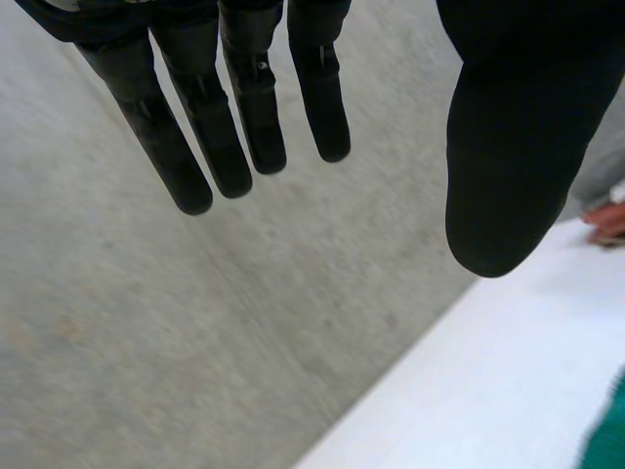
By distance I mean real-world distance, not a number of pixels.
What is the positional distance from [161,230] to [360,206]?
0.378 meters

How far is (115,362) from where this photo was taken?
60.5cm

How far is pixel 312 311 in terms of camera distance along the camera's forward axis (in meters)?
0.709

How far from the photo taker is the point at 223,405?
2.110ft

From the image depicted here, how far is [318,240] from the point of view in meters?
0.735

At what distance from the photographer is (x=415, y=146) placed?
82.5 centimetres

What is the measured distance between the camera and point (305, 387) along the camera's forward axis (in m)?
0.685

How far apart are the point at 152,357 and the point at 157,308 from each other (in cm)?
7.9

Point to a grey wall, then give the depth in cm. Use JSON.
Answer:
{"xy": [147, 333], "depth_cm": 62.6}

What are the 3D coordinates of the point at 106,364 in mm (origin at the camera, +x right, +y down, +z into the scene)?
(-326, 201, 601)

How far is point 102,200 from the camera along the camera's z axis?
25.04 inches

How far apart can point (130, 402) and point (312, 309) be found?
0.332 meters

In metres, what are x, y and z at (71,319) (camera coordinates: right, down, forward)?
(-0.379, 0.127, 0.596)

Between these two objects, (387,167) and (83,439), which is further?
(387,167)

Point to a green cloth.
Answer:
(610, 443)

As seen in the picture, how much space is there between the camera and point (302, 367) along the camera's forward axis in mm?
688

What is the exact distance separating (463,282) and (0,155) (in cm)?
87.7

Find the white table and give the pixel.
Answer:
(498,392)
